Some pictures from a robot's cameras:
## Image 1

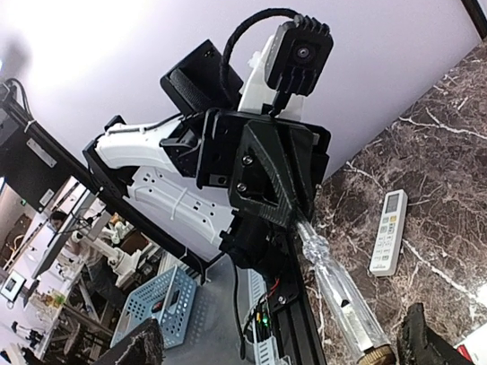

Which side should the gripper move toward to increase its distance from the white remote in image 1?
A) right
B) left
B
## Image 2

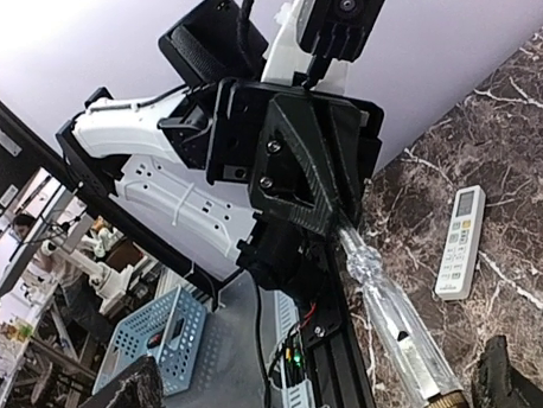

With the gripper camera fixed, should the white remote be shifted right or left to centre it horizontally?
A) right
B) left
B
